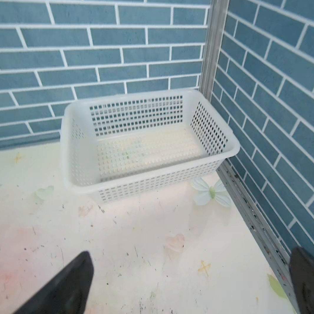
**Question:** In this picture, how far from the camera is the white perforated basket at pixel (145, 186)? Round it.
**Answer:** 41 cm.

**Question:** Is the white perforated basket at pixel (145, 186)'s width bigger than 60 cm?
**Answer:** No.

